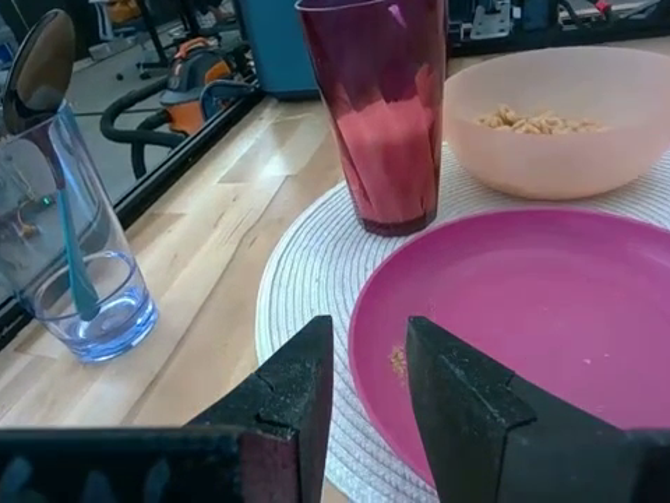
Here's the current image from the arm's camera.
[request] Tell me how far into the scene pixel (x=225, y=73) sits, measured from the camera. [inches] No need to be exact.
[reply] I'd estimate 89 inches.
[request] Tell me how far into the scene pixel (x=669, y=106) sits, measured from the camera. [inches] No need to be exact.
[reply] I'd estimate 13 inches.
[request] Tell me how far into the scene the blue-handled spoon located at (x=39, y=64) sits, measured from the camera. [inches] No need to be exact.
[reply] I'd estimate 8 inches.
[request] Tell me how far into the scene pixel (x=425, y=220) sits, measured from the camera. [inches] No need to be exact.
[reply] I'd estimate 13 inches.
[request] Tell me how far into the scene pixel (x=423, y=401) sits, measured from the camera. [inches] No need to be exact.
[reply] I'd estimate 4 inches.
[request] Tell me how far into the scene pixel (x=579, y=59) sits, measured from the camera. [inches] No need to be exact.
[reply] I'd estimate 15 inches.
